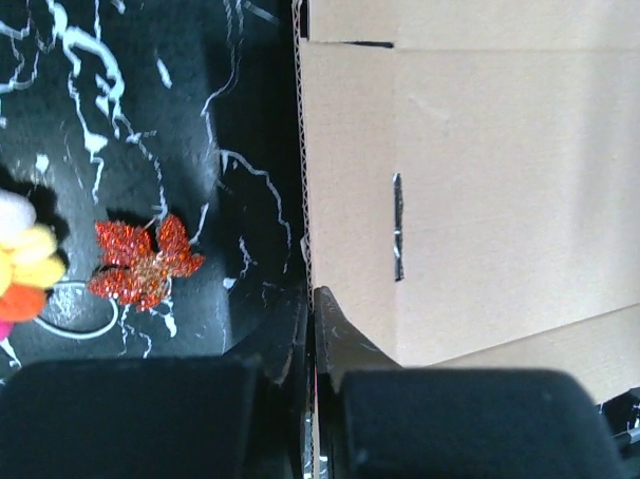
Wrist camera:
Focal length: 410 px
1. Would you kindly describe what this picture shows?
A dark gripper points at the edge of a brown, box-like item on a black surface with white marble-like veins, with a glittery flower-shaped ornament and a cluster of colourful rounded pieces on the left.
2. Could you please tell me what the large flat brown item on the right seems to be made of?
Corrugated cardboard
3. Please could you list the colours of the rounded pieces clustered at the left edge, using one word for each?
White, yellow, orange, pink
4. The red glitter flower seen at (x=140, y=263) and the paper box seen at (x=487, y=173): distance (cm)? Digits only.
18.6
